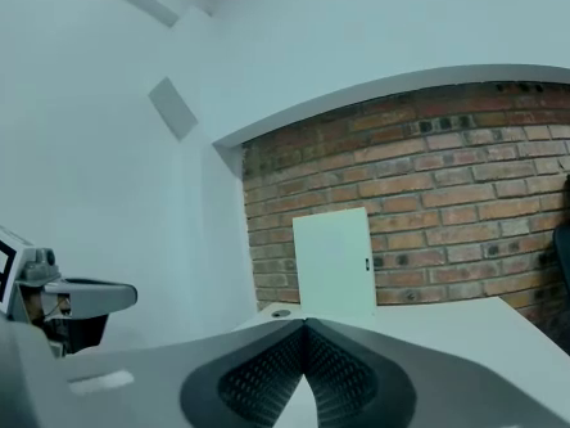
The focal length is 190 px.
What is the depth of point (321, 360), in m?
0.086
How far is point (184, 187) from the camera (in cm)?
66.8
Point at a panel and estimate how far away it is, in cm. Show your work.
Position in the image: (334, 264)
Edge pixels: (297, 270), (373, 262)
Span in pixels = √((373 − 297)² + (270 − 262)²) = 76 px
Actual span ≈ 24.0 cm
Depth = focal length × actual span / span in pixels = 190 × 24.0 / 76 = 60.0 cm
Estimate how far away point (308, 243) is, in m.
0.613
